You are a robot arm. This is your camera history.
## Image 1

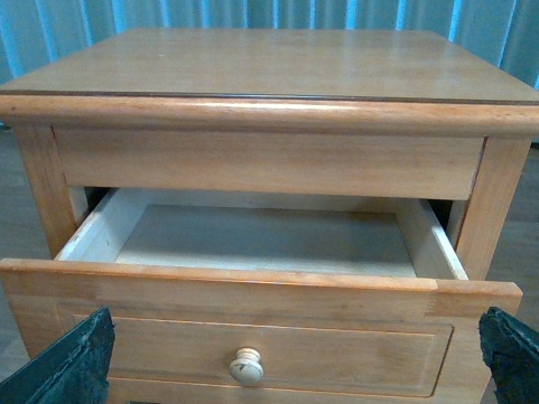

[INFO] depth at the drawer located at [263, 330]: 33 cm.
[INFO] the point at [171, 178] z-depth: 41 cm.
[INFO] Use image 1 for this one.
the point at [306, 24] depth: 146 cm.
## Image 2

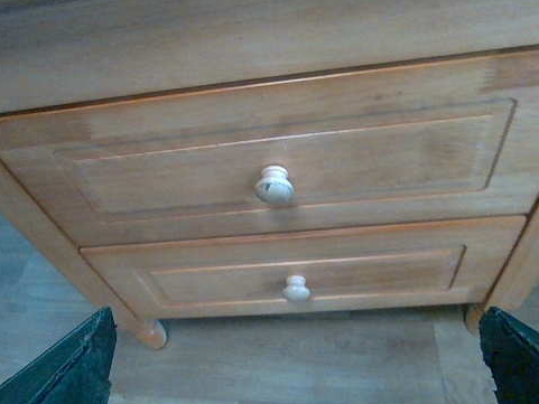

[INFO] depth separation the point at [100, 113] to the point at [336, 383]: 27 cm.
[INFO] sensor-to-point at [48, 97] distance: 25 cm.
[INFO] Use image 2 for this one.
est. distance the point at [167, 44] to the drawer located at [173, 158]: 9 cm.
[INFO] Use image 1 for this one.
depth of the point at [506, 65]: 153 cm.
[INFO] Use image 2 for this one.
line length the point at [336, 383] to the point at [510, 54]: 42 cm.
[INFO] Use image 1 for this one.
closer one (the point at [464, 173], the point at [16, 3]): The point at [464, 173].
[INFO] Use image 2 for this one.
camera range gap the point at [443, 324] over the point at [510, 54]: 32 cm.
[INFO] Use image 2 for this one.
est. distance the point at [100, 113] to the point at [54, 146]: 5 cm.
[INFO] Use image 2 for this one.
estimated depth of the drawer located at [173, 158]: 29 cm.
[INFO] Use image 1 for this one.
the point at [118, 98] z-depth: 37 cm.
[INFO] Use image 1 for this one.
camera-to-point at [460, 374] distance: 34 cm.
